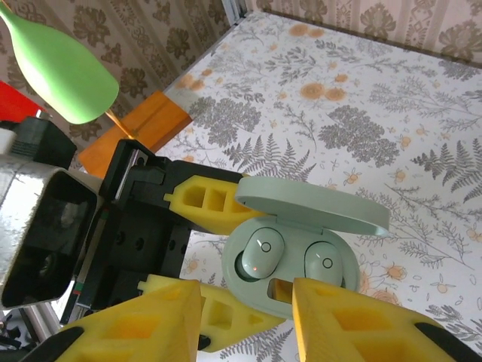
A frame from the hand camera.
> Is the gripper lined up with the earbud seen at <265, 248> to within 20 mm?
yes
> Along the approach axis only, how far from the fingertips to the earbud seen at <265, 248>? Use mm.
Roughly 29 mm.
